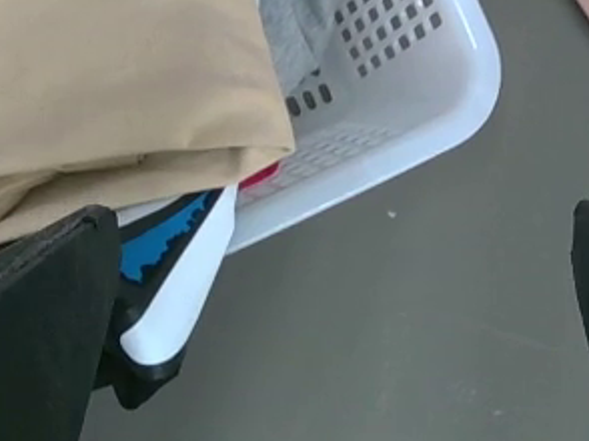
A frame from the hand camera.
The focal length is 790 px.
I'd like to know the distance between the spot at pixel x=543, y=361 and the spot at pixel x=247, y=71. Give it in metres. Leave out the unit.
0.249
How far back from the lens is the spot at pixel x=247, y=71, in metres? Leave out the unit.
0.291
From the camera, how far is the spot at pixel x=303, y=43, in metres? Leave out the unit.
0.372
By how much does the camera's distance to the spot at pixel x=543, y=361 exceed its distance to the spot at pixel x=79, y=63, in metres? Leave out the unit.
0.146
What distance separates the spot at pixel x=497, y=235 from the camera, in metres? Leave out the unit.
0.434
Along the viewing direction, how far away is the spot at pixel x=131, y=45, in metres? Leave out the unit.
0.292
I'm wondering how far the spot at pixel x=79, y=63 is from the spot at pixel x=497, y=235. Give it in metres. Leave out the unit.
0.251
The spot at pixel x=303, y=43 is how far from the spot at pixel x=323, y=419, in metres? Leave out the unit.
0.190
